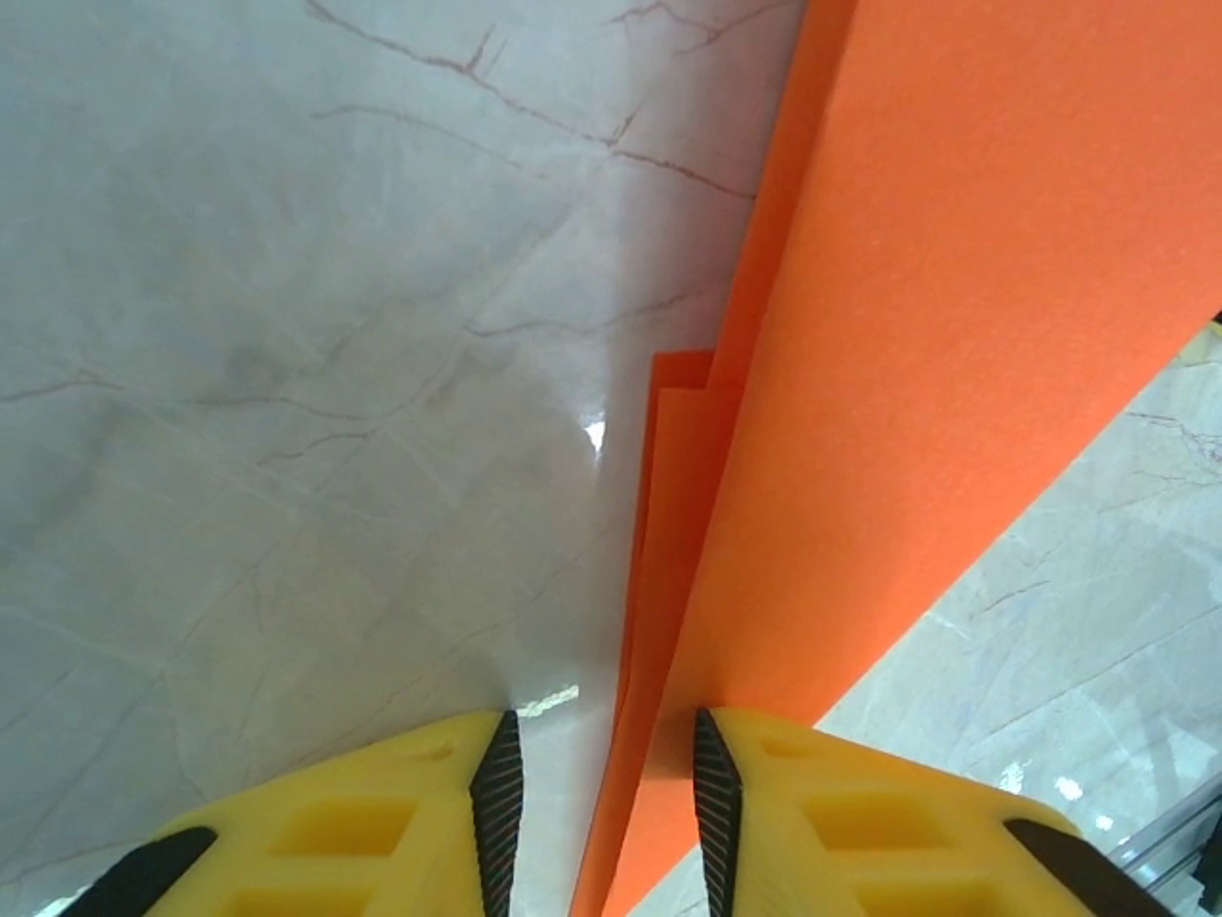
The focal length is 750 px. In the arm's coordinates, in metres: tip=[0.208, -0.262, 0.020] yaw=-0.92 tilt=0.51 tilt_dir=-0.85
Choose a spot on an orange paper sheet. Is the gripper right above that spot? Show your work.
Orange paper sheet: pixel (982, 256)
Where the gripper would land: (584, 715)
Gap right in the image ≈ 0.047 m
Gap up in the image ≈ 0.056 m
Image right, in the arm's axes = (cos(yaw), sin(yaw)) = (cos(-0.92), sin(-0.92)) = (0.606, -0.796)
Image up, in the arm's axes = (-sin(yaw), cos(yaw)) = (0.796, 0.606)
Move = gap right × image right + gap up × image up = 0.047 × (0.606, -0.796) + 0.056 × (0.796, 0.606) = (0.073, -0.003) m
New position = tip + move = (0.208, -0.262) + (0.073, -0.003) = (0.281, -0.265) m
Distance to move = √(0.073² + (-0.003)²) = 0.073 m
Lined up (within 0.02 m)? 0.073 ≥ 0.02, so no
